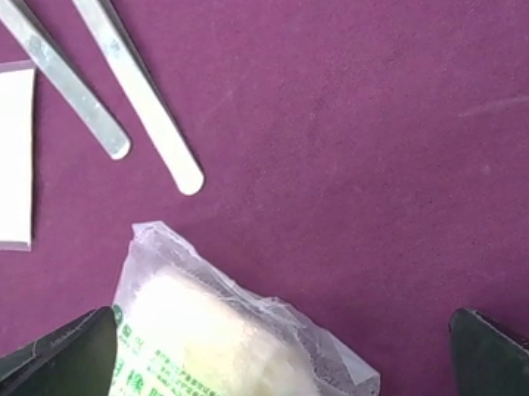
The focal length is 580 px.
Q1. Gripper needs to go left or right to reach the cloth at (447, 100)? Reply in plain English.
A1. For alignment with the cloth at (447, 100), the direction of travel is right.

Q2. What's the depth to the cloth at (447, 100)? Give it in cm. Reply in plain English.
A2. The cloth at (447, 100) has a depth from the camera of 15.7 centimeters.

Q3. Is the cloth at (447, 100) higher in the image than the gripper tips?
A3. Yes.

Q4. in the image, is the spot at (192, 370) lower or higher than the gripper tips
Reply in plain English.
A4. In the image, the spot at (192, 370) appears lower than the gripper tips.

